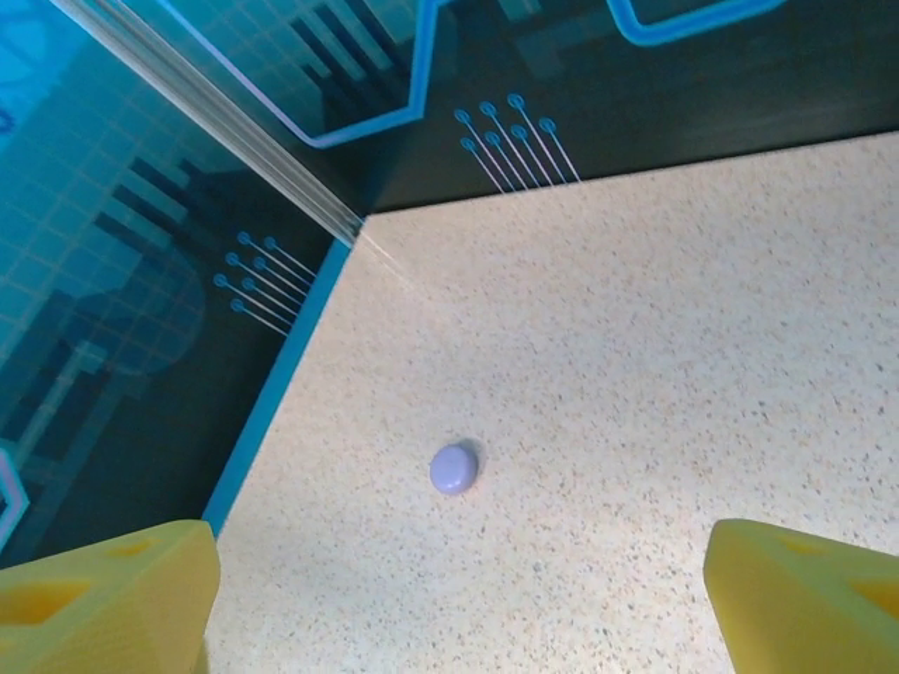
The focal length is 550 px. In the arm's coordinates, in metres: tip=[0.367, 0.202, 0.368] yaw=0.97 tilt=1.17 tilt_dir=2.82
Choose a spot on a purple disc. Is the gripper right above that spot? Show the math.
Purple disc: pixel (454, 464)
Where the gripper would land: below the image
Error right in the image ~ -0.223 m
Error up in the image ~ 0.190 m
Image right, in the arm's axes = (cos(yaw), sin(yaw)) = (cos(0.97), sin(0.97)) = (0.565, 0.825)
Image up, in the arm's axes = (-sin(yaw), cos(yaw)) = (-0.825, 0.565)
Move = error right * image right + error up * image up = -0.223 * (0.565, 0.825) + 0.190 * (-0.825, 0.565) = (-0.283, -0.077) m
New position = tip + move = (0.367, 0.202) + (-0.283, -0.077) = (0.084, 0.125) m
Length of the move = sqrt((-0.283)**2 + (-0.077)**2) = 0.293 m
Lined up (within 0.02 m)? 0.293 >= 0.02, so no
